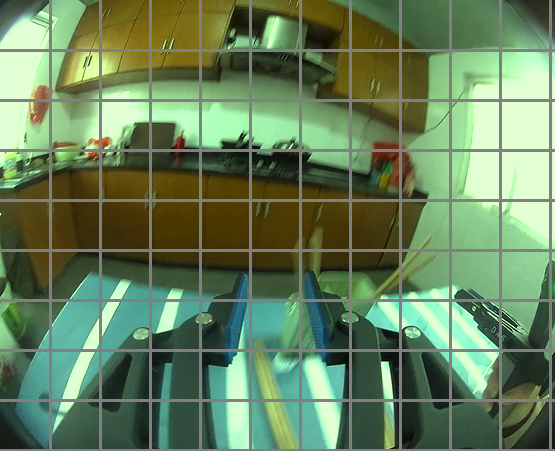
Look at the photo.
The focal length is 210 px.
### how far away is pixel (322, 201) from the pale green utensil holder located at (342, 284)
1.19m.

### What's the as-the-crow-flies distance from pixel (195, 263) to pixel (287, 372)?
1.32m.

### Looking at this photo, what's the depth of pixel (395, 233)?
1.74m.

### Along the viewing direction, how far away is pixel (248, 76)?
1.50m.

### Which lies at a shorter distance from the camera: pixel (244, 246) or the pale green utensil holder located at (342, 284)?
The pale green utensil holder located at (342, 284).

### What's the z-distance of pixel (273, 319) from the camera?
0.40m.

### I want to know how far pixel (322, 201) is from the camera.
1.47m.

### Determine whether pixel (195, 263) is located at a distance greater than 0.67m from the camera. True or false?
True.

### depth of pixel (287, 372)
0.29m.

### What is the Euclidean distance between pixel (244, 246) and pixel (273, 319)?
1.10m.

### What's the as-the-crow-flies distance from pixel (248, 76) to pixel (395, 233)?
1.92m.

